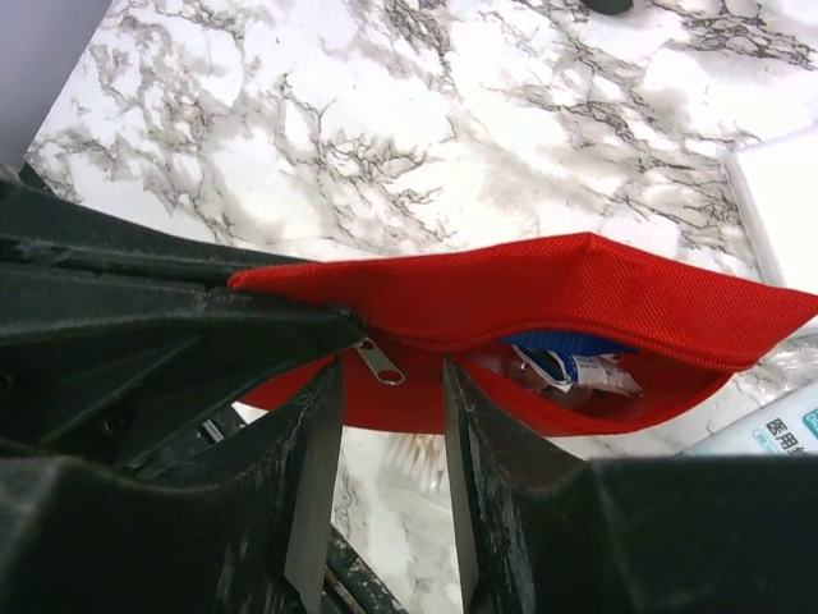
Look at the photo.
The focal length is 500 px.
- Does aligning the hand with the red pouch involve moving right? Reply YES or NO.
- YES
